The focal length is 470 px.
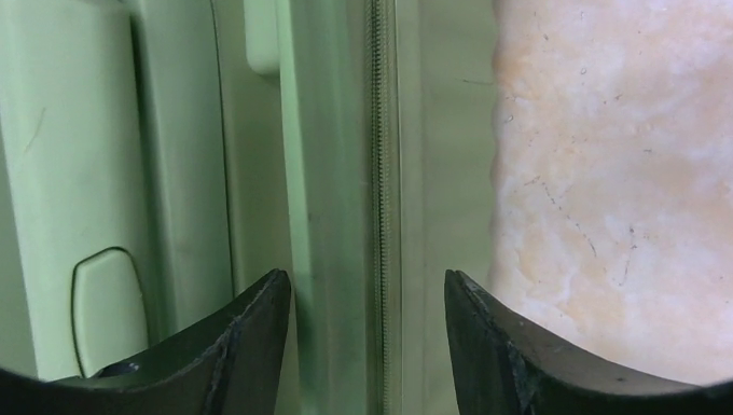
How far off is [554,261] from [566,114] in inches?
3.21

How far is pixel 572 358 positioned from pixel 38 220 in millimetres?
118

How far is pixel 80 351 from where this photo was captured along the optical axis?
11.2 centimetres

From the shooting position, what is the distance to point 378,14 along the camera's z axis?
15.1cm

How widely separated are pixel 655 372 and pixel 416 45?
20.4 cm

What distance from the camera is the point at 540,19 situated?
256 millimetres

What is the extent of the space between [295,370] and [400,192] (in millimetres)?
68

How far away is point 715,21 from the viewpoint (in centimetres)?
20.6

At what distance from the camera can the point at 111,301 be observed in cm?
11.3

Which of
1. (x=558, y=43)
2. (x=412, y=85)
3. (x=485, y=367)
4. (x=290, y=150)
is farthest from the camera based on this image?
(x=558, y=43)

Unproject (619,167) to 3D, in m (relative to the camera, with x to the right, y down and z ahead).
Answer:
(0.129, -0.020, 0.237)

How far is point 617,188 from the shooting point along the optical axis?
239 millimetres

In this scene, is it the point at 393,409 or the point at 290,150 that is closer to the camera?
the point at 290,150

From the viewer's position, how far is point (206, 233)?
127 millimetres

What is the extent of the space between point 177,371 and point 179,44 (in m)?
0.086

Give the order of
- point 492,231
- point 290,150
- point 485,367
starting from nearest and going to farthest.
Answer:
point 485,367
point 290,150
point 492,231

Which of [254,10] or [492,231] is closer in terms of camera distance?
[254,10]

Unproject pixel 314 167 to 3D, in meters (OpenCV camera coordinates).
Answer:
(-0.015, -0.011, 0.131)

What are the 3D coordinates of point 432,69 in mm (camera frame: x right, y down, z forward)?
(28, -58, 198)

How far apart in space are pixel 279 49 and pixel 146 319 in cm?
8.0

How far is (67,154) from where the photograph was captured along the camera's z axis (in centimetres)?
10.8

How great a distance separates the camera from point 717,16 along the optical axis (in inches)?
8.07

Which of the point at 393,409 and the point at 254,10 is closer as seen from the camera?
the point at 254,10
